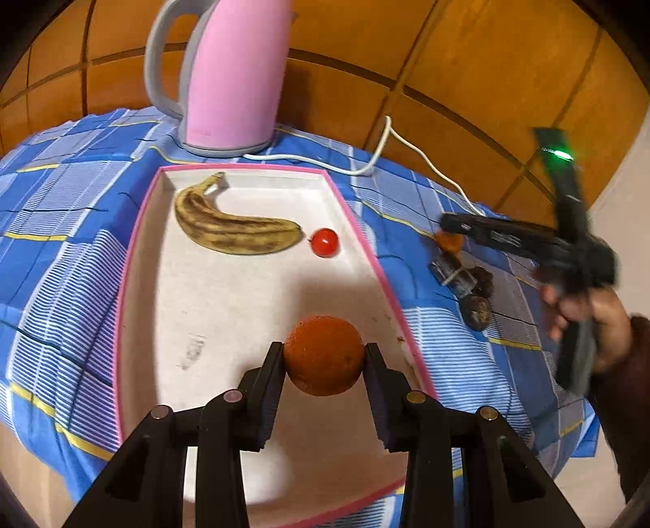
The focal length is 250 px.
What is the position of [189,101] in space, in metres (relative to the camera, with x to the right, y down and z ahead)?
(-0.163, -0.220, 0.211)

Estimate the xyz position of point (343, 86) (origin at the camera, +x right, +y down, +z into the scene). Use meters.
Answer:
(0.037, -0.360, 0.353)

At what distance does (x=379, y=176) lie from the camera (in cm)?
38.2

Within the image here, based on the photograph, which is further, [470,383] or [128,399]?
[470,383]

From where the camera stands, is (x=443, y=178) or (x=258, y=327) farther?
(x=443, y=178)

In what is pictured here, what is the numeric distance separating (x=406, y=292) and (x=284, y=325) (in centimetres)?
10.9

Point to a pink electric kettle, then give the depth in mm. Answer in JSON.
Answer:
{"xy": [231, 81], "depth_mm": 202}

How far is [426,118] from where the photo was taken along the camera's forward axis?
386 mm

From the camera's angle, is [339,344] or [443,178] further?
[443,178]

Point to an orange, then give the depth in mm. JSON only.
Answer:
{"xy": [323, 355], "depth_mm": 100}

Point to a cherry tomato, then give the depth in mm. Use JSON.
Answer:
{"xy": [325, 243], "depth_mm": 207}

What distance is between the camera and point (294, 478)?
0.370ft

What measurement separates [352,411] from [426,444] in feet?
0.347

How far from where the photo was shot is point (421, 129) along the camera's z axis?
40.6 cm

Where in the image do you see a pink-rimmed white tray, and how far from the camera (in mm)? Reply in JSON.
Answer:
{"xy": [252, 175], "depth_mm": 244}

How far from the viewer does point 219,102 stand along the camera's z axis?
0.717 ft

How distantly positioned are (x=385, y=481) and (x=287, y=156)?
359mm

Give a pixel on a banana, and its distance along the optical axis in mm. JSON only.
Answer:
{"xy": [231, 228], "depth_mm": 177}

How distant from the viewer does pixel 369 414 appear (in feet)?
0.495

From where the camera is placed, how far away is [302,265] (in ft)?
0.687

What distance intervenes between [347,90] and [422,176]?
0.741 ft

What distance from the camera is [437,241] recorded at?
1.040 feet
